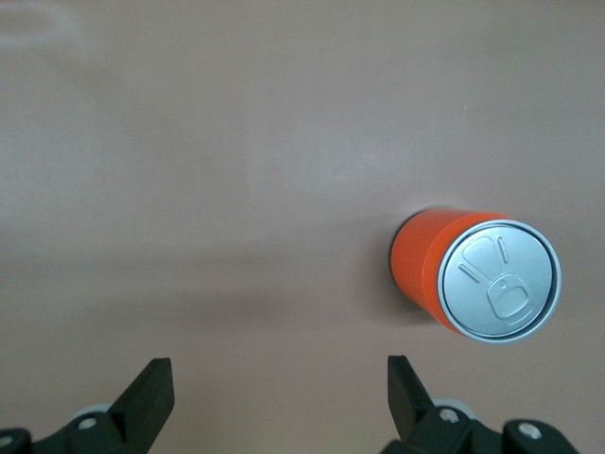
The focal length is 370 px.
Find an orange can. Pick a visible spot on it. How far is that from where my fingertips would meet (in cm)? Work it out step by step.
Where the fingertips would meet: pixel (280, 361), depth ≈ 16.4 cm
Orange can: pixel (479, 270), depth ≈ 46.9 cm
Forward = object depth - fingertip depth = 46.9 - 16.4 = 30.5 cm
Right of the fingertips ≈ 23.6 cm
Down from the fingertips ≈ -0.6 cm
Total distance = √(forward² + right² + down²) = √(30.5² + 23.6² + (-0.6)²) = 38.6 cm
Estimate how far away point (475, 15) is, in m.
0.63
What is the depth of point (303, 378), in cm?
68.9
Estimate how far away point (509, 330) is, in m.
0.48
